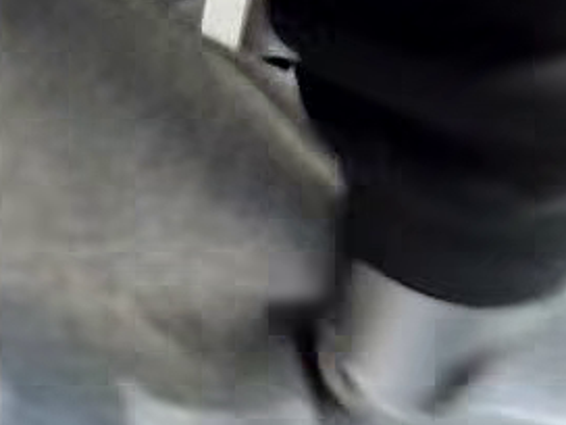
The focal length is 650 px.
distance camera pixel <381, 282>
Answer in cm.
approx. 8.0 centimetres

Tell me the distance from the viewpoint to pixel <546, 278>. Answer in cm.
approx. 8.2 centimetres

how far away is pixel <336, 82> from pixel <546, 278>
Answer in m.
approx. 0.035 metres

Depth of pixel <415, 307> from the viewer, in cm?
approx. 8.1 centimetres

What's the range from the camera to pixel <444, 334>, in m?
approx. 0.083 metres

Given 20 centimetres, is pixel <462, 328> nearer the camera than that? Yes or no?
yes

